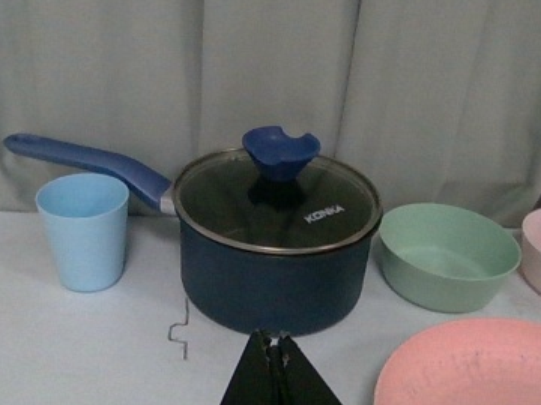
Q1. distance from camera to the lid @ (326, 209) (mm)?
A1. 463 mm

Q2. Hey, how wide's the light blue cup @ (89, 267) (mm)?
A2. 65 mm

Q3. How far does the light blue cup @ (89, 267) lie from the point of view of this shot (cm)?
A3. 50.7 cm

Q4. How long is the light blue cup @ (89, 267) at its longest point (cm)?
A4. 10.4 cm

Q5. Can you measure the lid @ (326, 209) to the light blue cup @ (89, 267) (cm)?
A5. 20.2 cm

